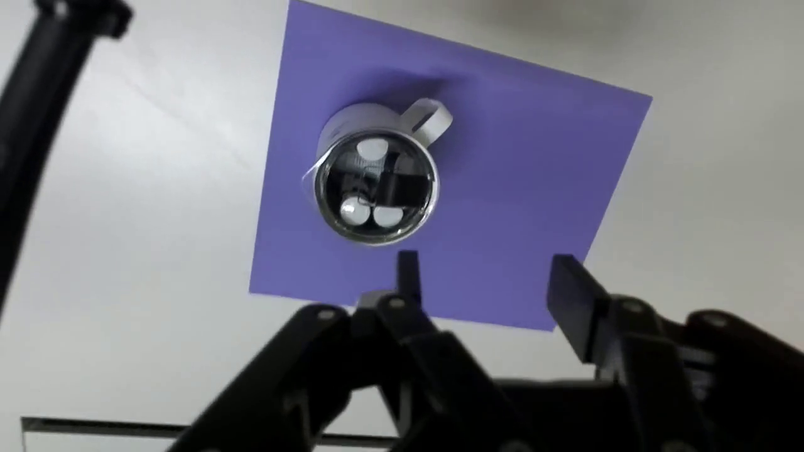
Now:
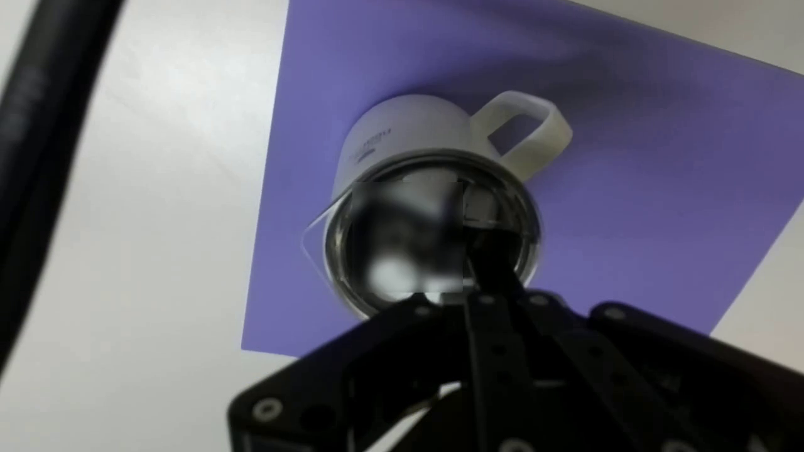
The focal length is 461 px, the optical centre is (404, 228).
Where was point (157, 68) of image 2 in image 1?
[195, 89]
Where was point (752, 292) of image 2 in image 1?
[607, 234]
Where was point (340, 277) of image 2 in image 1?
[326, 210]
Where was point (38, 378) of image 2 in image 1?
[91, 324]
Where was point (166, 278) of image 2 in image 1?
[193, 238]
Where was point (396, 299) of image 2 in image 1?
[358, 223]
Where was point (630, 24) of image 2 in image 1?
[497, 55]
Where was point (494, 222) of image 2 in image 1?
[414, 171]
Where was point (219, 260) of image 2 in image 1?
[233, 223]
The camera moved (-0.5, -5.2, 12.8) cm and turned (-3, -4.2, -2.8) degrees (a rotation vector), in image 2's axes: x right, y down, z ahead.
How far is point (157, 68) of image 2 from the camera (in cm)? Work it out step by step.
In image 1: (195, 89)
Lens distortion: small
With the camera's turn undone = (195, 89) rotated by (3, 4.2, 2.8) degrees = (239, 58)
Shift in x = 239 - 157 = 82 px
Pixels from centre = 239 - 404 = -165 px
Depth = (focal length × move right - pixels from centre × move ahead) / shift = (461 × (-0.5) - (-165) × 12.8) / 82 = (-230.5 - (-2112)) / 82 = 1881.5 / 82 = 22.9 cm
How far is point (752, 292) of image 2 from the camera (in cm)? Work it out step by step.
In image 1: (607, 234)
Lens distortion: small
With the camera's turn undone = (607, 234) rotated by (3, 4.2, 2.8) degrees = (649, 221)
Shift in x = 649 - 752 = -103 px
Pixels from centre = 649 - 404 = 245 px
Depth = (focal length × move right - pixels from centre × move ahead) / shift = (461 × (-0.5) - 245 × 12.8) / (-103) = (-230.5 - 3136) / (-103) = -3366.5 / (-103) = 32.7 cm
